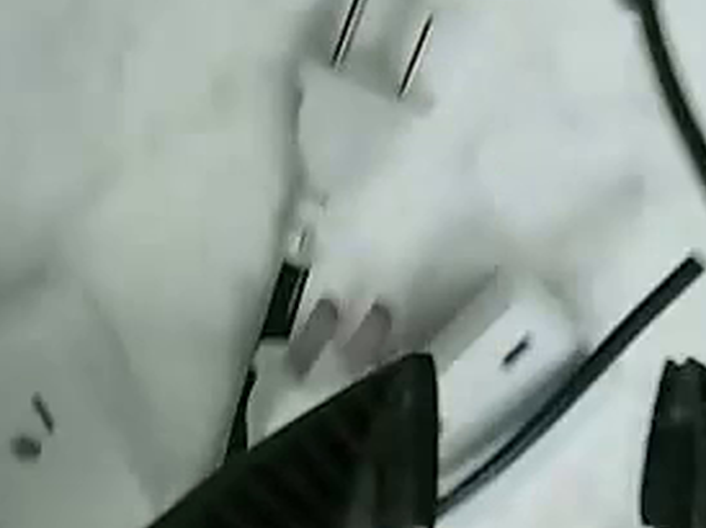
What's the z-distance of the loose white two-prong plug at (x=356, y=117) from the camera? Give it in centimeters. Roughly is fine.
Maybe 22 cm.

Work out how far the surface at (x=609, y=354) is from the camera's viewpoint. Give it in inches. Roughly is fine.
The depth is 8 in.

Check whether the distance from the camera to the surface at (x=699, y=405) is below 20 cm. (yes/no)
yes

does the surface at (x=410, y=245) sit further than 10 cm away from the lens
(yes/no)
yes

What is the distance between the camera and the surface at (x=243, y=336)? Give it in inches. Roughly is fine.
Somewhere near 9 in.

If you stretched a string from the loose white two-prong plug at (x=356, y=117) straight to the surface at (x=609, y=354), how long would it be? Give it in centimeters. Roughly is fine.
They're about 6 cm apart.

